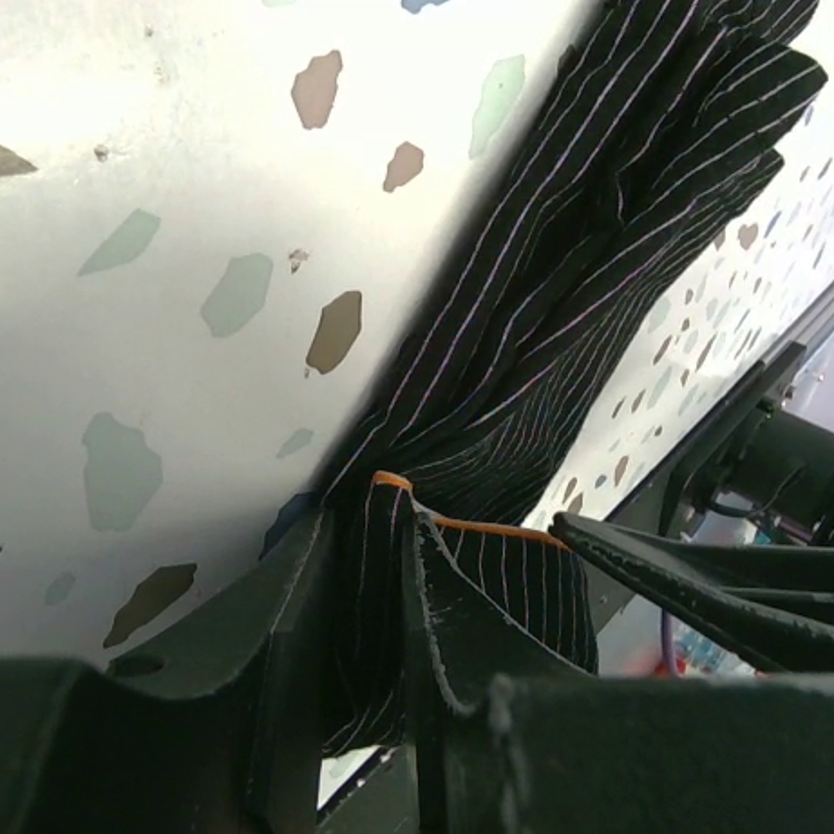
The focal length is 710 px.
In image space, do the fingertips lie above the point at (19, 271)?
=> no
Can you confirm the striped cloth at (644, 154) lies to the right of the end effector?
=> yes
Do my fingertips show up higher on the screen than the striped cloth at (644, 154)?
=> no
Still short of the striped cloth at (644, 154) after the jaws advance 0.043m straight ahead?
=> yes
